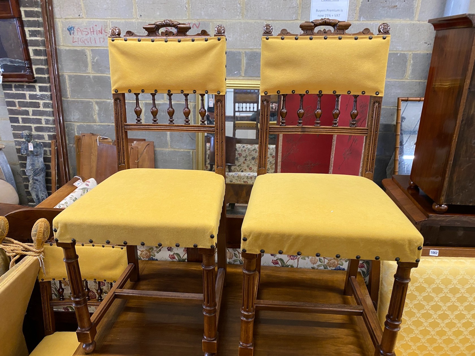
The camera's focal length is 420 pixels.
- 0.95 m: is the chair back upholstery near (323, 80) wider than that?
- no
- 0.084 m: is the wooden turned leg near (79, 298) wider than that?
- no
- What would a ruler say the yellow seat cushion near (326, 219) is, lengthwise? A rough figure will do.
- 0.5 m
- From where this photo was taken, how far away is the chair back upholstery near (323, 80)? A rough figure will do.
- 1.4 m
